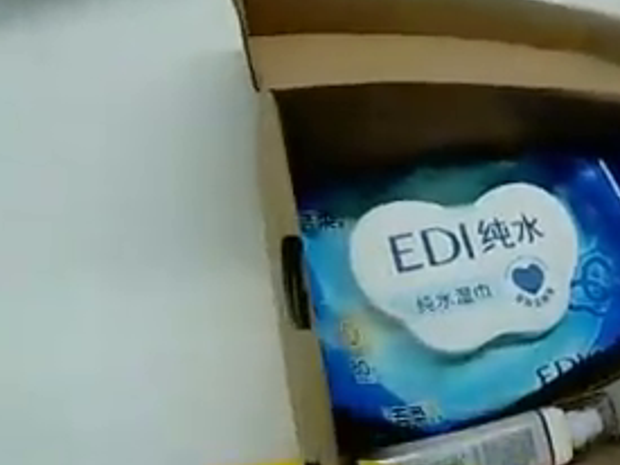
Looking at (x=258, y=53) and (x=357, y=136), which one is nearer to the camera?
(x=357, y=136)

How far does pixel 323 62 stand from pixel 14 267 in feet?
0.686

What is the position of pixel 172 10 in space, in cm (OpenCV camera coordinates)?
(-11.2, -17.8, 34.1)

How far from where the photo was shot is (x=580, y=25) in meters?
0.314

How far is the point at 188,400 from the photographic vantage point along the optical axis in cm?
19.4

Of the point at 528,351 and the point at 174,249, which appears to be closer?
the point at 528,351

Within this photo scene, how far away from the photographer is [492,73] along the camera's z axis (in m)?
0.276

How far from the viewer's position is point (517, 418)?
0.167 metres

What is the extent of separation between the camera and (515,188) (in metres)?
0.212

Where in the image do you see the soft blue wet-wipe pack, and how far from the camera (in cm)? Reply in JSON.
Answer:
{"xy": [481, 287], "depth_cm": 18.9}

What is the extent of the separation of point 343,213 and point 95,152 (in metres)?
0.158

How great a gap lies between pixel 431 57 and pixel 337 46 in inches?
2.40

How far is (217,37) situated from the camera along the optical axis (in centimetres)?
32.3

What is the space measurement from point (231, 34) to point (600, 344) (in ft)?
1.007

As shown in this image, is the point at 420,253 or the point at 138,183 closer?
the point at 420,253

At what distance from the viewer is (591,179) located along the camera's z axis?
8.30 inches

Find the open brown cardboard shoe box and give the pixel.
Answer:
(492, 73)

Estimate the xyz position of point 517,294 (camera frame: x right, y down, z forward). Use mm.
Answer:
(88, 26, 188)

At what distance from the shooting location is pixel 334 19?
292 mm
